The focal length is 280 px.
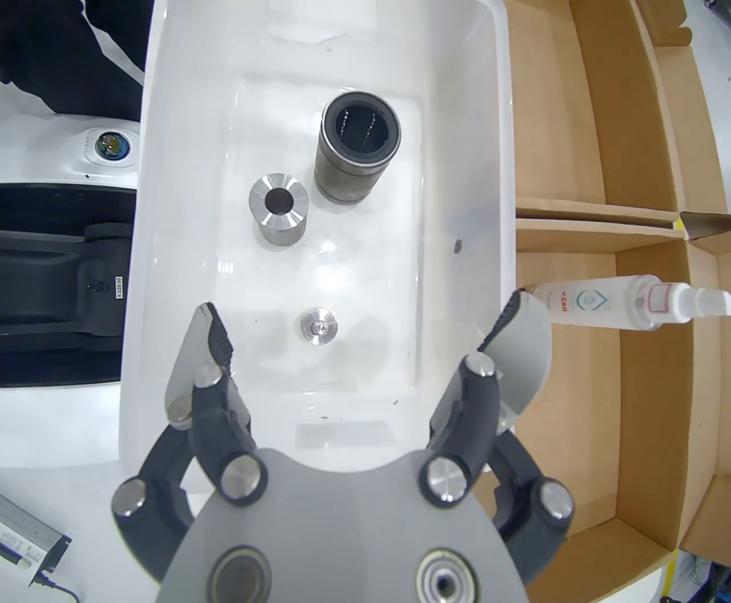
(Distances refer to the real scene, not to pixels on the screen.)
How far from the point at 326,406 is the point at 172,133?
21.3 cm

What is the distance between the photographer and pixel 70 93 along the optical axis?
14.70 inches

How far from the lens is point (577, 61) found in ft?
0.953

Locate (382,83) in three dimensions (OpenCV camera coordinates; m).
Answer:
(0.023, -0.181, 0.235)

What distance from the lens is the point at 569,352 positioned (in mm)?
270

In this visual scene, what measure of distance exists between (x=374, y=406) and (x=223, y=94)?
288mm

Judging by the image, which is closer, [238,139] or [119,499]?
[119,499]

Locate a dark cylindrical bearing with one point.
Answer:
[356,148]

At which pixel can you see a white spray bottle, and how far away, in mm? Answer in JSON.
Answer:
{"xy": [617, 302], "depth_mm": 182}

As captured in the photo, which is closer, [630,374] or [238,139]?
[238,139]

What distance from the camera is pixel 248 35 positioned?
189 millimetres

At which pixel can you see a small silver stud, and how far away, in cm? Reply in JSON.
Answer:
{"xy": [319, 326], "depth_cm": 22.7}

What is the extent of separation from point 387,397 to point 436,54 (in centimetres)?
28.3

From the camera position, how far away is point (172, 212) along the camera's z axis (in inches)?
6.00

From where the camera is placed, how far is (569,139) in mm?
281

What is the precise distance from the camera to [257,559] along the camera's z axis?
45 millimetres

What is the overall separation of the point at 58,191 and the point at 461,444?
0.606 meters

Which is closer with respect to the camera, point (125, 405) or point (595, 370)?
point (125, 405)

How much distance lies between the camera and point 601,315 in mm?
196

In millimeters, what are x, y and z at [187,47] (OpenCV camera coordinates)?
(-101, -143, 151)

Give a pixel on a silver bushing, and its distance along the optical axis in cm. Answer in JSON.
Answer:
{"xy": [278, 207], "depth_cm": 18.4}
